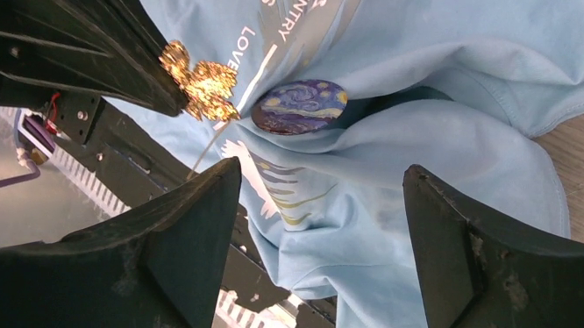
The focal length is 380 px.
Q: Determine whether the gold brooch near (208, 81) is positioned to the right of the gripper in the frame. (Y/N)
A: N
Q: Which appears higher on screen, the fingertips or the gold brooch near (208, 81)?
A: the gold brooch near (208, 81)
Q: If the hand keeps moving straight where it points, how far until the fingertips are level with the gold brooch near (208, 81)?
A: 3.6 centimeters
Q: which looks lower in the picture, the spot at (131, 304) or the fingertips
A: the spot at (131, 304)
